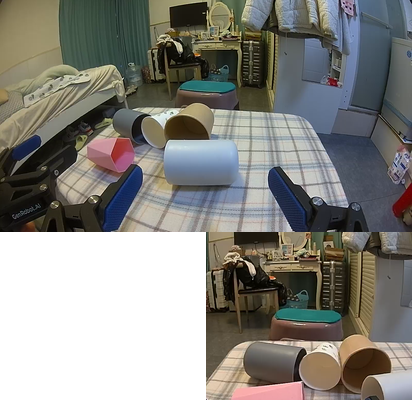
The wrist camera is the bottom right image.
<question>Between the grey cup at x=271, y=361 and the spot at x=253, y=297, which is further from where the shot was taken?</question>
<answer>Looks like the spot at x=253, y=297.</answer>
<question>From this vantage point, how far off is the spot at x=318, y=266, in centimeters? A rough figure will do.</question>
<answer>Around 232 centimeters.</answer>
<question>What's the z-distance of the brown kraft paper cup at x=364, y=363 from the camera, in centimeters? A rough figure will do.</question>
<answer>Roughly 34 centimeters.</answer>
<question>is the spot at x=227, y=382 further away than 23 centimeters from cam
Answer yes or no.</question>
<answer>yes</answer>
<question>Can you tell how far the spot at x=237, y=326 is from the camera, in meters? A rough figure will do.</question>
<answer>Roughly 2.10 meters from the viewpoint.</answer>
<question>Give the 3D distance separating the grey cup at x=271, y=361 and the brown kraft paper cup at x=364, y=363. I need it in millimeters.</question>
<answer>It's about 175 millimeters.</answer>
